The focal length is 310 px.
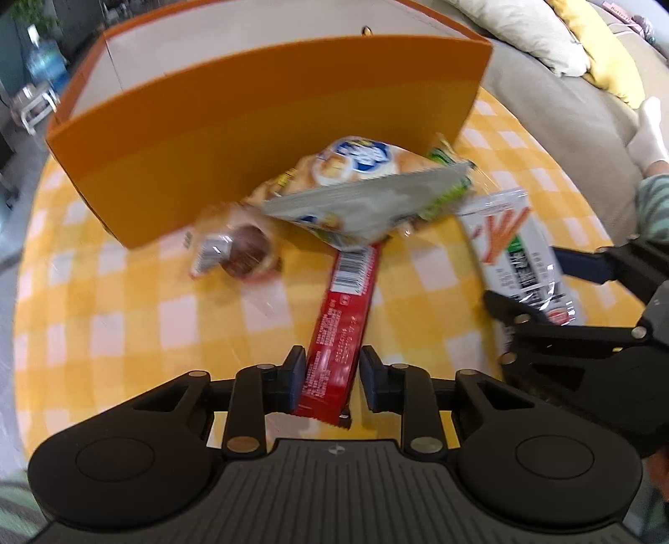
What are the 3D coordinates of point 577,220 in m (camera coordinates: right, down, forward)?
(0.240, -0.060, 0.241)

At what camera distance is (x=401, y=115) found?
0.20m

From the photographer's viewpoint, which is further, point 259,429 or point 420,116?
point 420,116

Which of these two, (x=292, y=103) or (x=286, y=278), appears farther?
(x=286, y=278)

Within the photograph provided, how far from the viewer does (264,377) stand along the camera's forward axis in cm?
10.3

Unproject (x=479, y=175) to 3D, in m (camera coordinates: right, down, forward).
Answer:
(0.128, -0.094, 0.249)

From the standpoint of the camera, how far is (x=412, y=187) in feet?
0.50

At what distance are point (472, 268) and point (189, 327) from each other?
0.19 m

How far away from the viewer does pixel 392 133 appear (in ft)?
0.69

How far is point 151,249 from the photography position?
0.19 m

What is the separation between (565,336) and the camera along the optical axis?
4.15 inches

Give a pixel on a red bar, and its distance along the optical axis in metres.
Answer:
(343, 326), 0.165 metres

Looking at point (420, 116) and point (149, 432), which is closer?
point (149, 432)

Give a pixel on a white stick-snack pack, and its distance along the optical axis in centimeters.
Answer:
(518, 259), 18.4 centimeters

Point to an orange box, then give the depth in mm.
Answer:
(267, 121), 158 mm

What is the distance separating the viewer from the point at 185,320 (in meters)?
0.18

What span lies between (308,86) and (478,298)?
0.556 ft

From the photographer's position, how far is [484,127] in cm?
28.7

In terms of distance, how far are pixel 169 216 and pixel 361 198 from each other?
0.429 ft

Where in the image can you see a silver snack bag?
(356, 196)

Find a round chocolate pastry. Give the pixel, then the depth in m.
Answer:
(246, 250), 0.167 m

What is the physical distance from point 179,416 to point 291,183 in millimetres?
132
